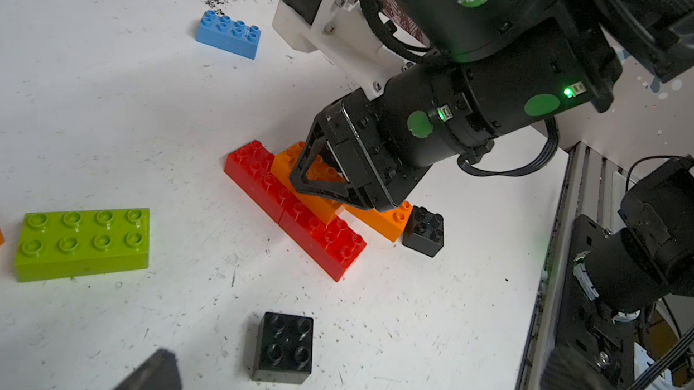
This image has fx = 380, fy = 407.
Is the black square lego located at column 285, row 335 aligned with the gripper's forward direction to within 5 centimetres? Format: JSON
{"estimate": false}
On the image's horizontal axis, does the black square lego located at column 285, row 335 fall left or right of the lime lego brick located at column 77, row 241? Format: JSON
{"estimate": "right"}
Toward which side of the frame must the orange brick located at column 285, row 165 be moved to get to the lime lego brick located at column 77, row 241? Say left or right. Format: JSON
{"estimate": "left"}
